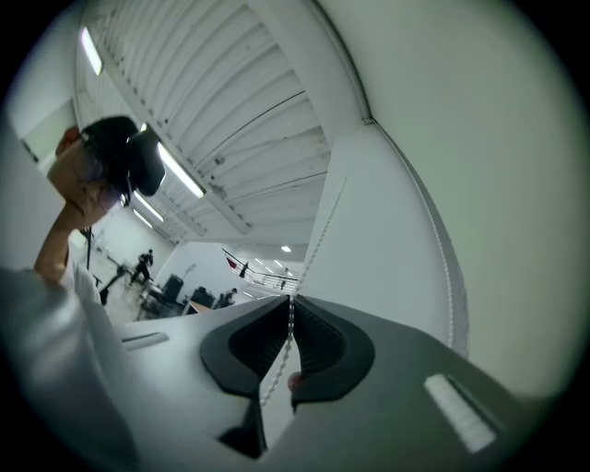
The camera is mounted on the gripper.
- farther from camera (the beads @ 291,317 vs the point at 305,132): The point at 305,132.
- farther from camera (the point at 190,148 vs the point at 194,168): The point at 194,168.
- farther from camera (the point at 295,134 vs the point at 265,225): The point at 265,225.
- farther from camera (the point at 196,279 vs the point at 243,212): The point at 196,279.
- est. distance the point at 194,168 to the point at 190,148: 0.30m.
